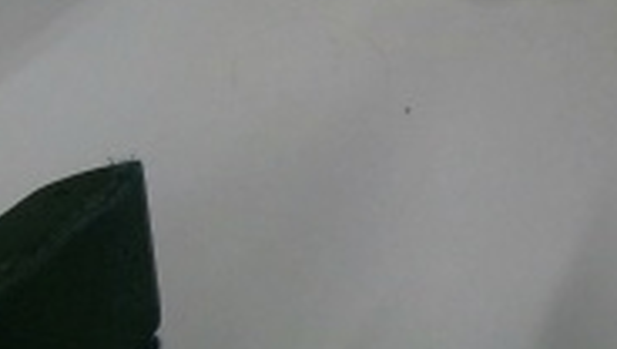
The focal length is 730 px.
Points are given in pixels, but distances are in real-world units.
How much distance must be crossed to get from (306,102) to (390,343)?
2.56 inches

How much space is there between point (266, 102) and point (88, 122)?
0.133 feet

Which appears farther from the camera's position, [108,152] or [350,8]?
[350,8]

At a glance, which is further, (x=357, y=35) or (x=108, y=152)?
(x=357, y=35)

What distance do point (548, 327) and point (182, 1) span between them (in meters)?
0.127

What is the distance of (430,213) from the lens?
162 mm

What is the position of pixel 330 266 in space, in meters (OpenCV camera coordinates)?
(0.005, 0.019, 0.155)

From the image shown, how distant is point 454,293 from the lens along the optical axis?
0.150 metres

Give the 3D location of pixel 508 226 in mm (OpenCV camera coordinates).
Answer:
(45, 12, 160)

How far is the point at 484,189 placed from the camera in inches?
6.51

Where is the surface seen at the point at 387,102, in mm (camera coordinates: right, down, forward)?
(20, -18, 181)

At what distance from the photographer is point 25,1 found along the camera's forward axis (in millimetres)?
201

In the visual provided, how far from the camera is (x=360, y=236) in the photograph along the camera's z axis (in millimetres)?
159

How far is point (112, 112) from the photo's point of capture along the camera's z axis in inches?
7.07

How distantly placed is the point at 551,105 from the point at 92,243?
0.439ft

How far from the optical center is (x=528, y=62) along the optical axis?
189 mm

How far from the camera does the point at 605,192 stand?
16.5cm

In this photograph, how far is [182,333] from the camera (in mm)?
147

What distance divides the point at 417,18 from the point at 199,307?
0.099 meters

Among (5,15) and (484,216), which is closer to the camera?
(484,216)

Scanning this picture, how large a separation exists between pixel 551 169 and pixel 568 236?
0.019 meters
